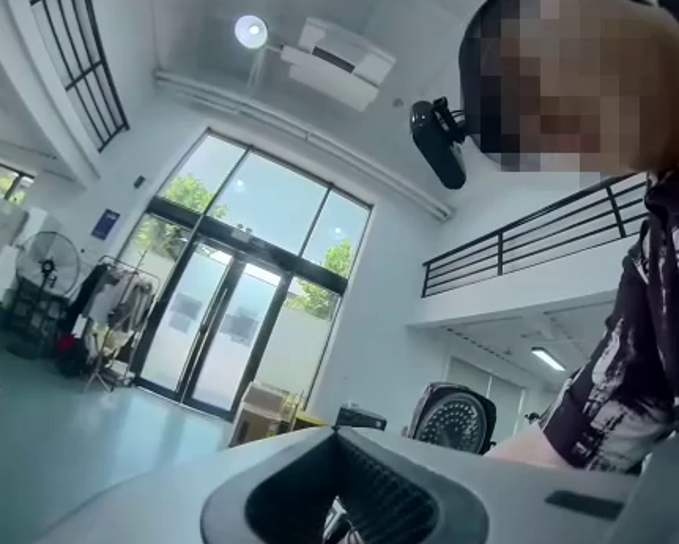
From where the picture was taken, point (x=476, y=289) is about 2.818 meters away.
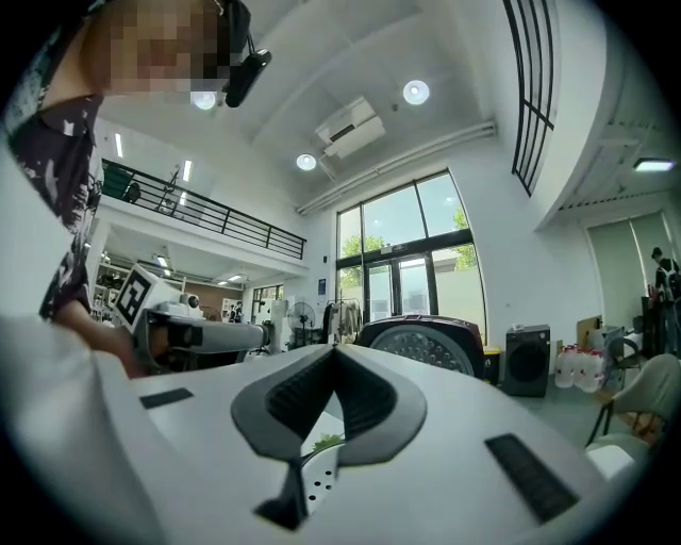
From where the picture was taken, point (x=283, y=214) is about 5.007 meters away.
